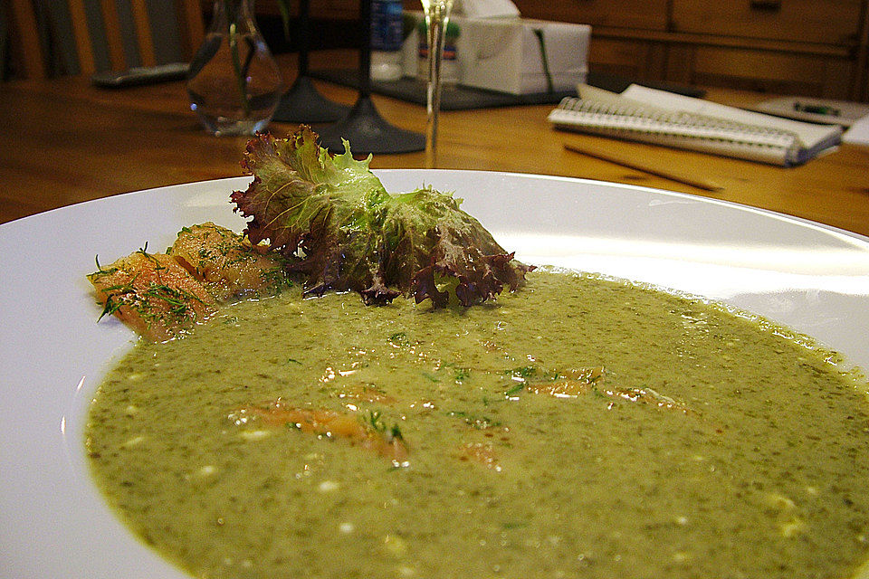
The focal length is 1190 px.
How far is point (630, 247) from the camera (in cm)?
66.8
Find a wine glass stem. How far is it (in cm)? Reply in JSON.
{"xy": [434, 76], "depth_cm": 74.2}
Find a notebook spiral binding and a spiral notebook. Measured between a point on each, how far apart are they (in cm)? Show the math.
Notebook spiral binding: at (674, 124), depth ≈ 87.7 cm
Spiral notebook: at (692, 126), depth ≈ 87.0 cm
Difference across the image ≈ 1.2 cm
Depth difference = 87.7 − 87.0 = 0.7 cm
Distance = √(difference across the image² + depth difference²) = √(1.2² + 0.7²) = 1.4 cm
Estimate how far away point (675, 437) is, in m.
0.526
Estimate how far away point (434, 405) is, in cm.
53.6
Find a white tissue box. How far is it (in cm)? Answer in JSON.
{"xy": [513, 54], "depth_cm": 99.8}
